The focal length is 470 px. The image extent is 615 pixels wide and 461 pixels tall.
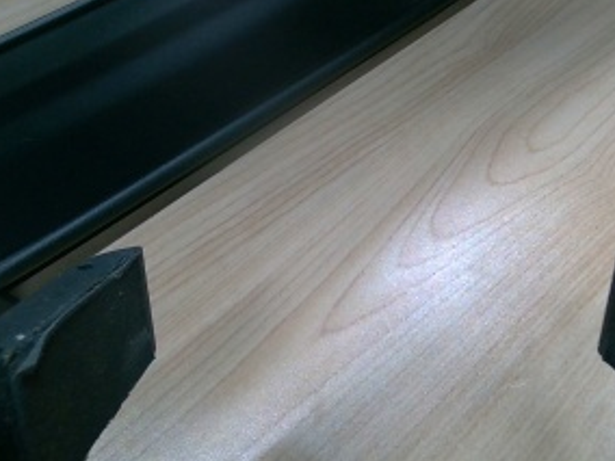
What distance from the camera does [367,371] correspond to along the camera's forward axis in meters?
0.174

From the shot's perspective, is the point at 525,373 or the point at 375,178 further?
the point at 375,178

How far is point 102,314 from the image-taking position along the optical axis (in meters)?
0.078

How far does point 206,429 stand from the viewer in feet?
0.561

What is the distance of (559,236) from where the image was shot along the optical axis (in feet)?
0.633

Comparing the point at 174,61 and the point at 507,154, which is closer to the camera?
the point at 507,154

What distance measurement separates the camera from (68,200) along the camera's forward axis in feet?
0.804

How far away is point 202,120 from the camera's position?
26.9cm

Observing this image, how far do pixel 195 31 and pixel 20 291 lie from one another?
21.3cm

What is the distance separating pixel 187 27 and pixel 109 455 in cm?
29.2

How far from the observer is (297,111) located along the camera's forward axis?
0.275 meters

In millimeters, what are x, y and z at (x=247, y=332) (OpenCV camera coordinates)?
(-24, 42, 193)

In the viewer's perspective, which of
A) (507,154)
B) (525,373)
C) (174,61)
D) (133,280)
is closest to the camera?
(133,280)

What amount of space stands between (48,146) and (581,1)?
346 mm

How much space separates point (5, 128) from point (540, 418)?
33.1 cm

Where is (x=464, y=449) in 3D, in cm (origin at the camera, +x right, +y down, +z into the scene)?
(5.2, 7.2, 15.1)

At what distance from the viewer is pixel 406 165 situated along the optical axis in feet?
0.774

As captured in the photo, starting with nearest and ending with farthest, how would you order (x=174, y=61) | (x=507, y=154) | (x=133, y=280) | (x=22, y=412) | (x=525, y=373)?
1. (x=22, y=412)
2. (x=133, y=280)
3. (x=525, y=373)
4. (x=507, y=154)
5. (x=174, y=61)

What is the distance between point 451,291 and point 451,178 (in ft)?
0.205

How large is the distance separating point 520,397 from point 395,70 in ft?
0.672

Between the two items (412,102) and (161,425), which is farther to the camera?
(412,102)

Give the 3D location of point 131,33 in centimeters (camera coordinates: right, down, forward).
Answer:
(-13.2, -14.8, 36.0)

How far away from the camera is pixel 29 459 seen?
61 millimetres
